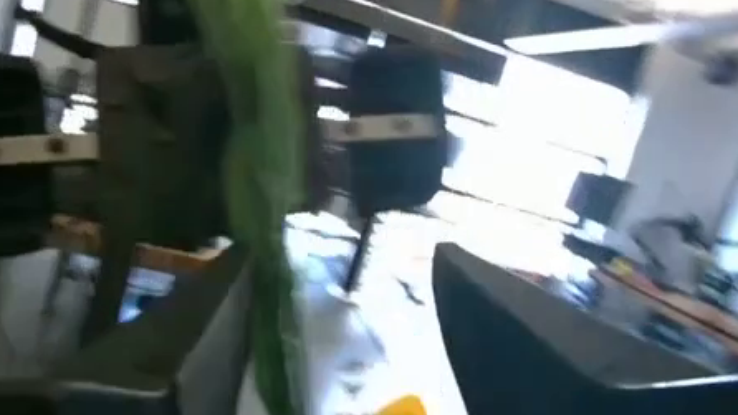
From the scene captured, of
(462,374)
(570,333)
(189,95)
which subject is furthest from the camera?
(189,95)

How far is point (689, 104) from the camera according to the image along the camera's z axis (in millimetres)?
4848

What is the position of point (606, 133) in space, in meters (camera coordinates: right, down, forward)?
(2.115, -0.680, 5.070)

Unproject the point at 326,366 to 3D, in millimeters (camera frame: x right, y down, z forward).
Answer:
(-246, 884, 3044)

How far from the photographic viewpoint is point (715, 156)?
4.751 m

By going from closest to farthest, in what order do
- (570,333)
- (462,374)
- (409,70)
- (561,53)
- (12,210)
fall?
(570,333) < (462,374) < (12,210) < (409,70) < (561,53)

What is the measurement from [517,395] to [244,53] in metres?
0.077

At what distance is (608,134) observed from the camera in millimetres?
5068

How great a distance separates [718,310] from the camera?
11.406 ft

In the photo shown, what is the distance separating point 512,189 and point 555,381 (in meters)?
5.099

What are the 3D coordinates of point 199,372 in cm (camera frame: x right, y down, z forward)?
(-2.1, 2.0, 6.5)

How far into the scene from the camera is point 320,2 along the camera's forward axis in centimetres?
437.8

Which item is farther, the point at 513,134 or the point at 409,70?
the point at 513,134

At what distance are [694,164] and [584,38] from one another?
4.529ft

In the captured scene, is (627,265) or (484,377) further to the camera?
(627,265)

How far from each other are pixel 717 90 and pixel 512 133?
169.1 centimetres

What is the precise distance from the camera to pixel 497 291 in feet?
0.279

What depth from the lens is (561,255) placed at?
14.165 ft

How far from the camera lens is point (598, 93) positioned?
501.4cm

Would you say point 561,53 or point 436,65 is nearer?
point 436,65

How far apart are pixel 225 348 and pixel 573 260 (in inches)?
173.65

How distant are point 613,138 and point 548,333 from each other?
5.475m

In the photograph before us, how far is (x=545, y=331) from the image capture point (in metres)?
0.073
